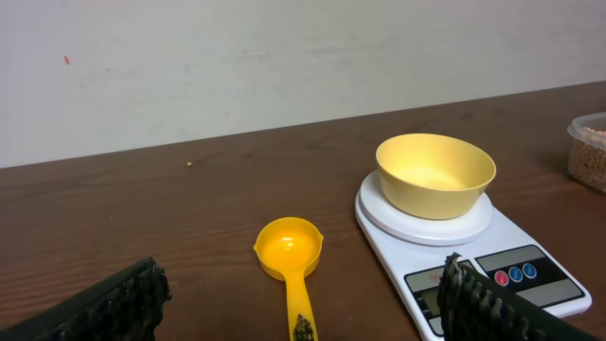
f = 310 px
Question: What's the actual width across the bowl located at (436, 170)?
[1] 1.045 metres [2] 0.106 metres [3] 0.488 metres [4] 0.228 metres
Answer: 2

